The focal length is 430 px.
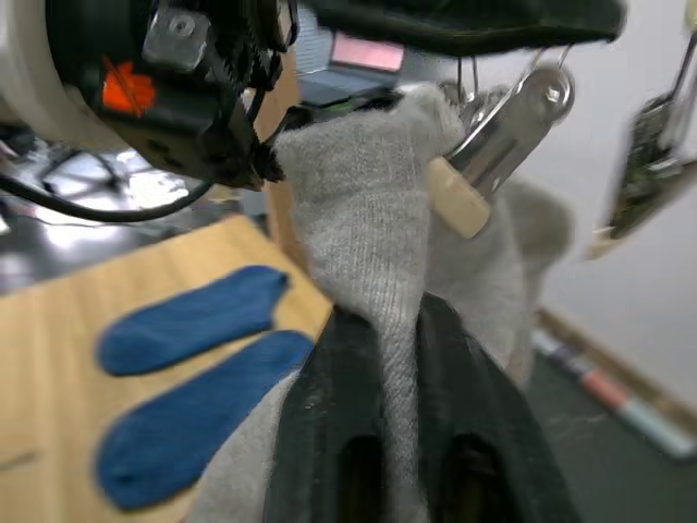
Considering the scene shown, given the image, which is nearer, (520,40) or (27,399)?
(520,40)

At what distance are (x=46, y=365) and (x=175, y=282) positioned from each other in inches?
5.35

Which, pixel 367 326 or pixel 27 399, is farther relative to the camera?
pixel 27 399

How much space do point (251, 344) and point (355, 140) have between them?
322 millimetres

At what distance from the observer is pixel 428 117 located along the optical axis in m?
0.092

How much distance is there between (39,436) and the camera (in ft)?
1.013

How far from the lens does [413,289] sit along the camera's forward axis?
0.255 feet

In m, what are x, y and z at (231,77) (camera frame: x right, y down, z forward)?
(-0.027, -0.041, 0.097)

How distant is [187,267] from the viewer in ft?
1.558

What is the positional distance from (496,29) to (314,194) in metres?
0.047

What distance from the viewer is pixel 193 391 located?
13.26 inches

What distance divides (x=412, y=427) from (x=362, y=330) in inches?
0.67

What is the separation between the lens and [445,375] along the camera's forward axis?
0.210 feet

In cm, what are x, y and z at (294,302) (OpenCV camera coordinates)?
(-5.3, 4.5, 42.0)

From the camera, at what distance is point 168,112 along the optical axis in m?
0.096

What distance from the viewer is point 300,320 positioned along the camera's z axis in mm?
398

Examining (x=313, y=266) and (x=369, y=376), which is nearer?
(x=369, y=376)

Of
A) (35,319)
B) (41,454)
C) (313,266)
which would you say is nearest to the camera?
(313,266)

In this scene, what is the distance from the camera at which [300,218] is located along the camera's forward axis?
9.3cm

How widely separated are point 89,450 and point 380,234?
32.0 centimetres

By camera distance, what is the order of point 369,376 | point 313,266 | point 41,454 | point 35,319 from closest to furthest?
point 369,376 → point 313,266 → point 41,454 → point 35,319

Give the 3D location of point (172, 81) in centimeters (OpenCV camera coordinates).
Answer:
(-4.0, -4.0, 9.5)
